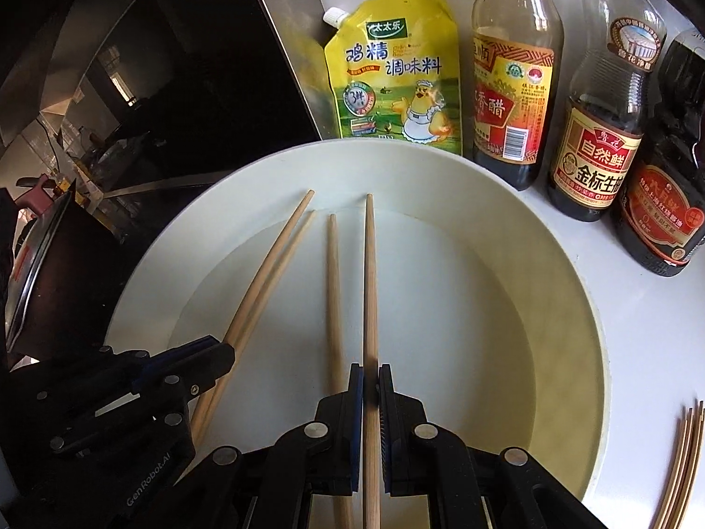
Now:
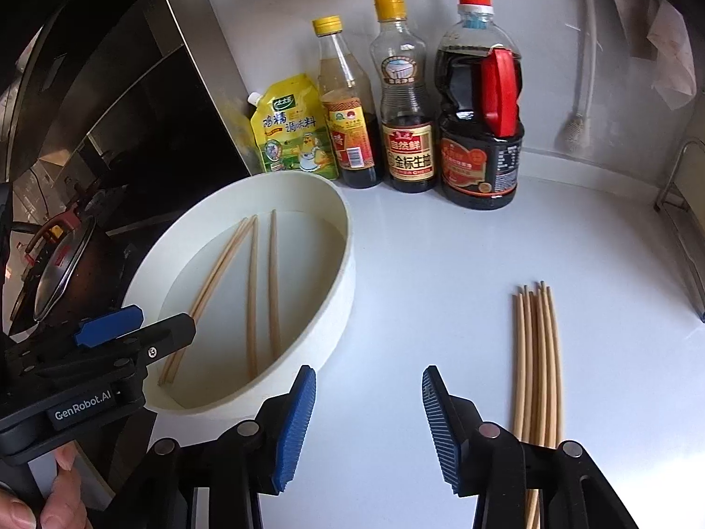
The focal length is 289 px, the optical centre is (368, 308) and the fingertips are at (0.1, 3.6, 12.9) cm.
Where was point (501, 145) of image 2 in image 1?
out of view
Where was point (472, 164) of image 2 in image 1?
[683, 223]
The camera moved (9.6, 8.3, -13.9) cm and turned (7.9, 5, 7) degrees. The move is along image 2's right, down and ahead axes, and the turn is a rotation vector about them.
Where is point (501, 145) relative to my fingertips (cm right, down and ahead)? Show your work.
In image 1: out of view, so can't triangulate
Estimated depth ~ 23.8 cm
Right of the camera ~ 13.7 cm
Down from the camera ~ -16.7 cm
From the fingertips = (right, down, depth) - fingertips = (13.7, -16.7, 23.8) - (0.1, 3.6, 12.9) = (13.6, -20.3, 10.9) cm
Between the fingers? no
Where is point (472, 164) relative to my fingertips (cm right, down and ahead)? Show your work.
In image 1: (683, 223)
Lens distortion: too large to triangulate
Estimated depth ~ 26.7 cm
Right of the camera ~ 11.1 cm
Down from the camera ~ -15.5 cm
From the fingertips = (right, down, depth) - fingertips = (11.1, -15.5, 26.7) - (0.1, 3.6, 12.9) = (11.0, -19.1, 13.8) cm
Between the fingers? no
